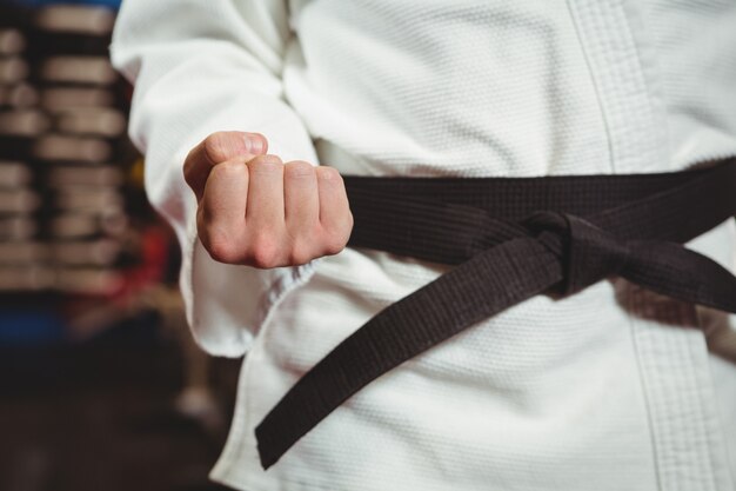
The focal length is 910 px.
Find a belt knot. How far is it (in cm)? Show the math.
Pixel: (579, 249)
Edges: (529, 216), (617, 273)
Size in the image = √((617 − 529)² + (273 − 216)²) = 105 px
Physical size ≈ 6.5 cm
Distance from the camera = focal length × physical size / size in the image = 910 × 6.5 / 105 = 56.3 cm
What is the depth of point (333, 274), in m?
0.594
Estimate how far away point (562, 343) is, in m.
0.571
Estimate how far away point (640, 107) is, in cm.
57.2
